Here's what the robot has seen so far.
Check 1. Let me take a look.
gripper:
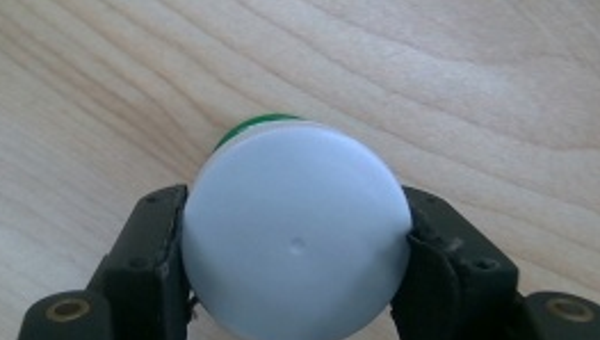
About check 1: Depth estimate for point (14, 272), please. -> 132 millimeters
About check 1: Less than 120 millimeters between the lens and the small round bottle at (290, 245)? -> Yes
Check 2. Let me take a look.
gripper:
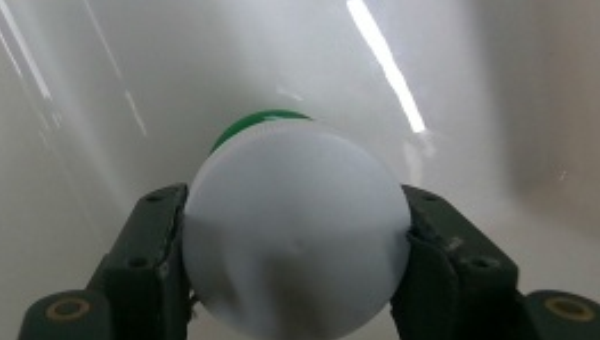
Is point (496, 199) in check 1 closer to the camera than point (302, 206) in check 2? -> No
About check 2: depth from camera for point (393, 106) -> 154 millimeters
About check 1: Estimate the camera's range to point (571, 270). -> 150 millimeters
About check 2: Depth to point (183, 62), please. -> 144 millimeters
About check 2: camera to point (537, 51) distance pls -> 154 millimeters
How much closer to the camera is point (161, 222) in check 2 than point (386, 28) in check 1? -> 50 millimeters
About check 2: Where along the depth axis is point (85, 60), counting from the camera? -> 141 millimeters
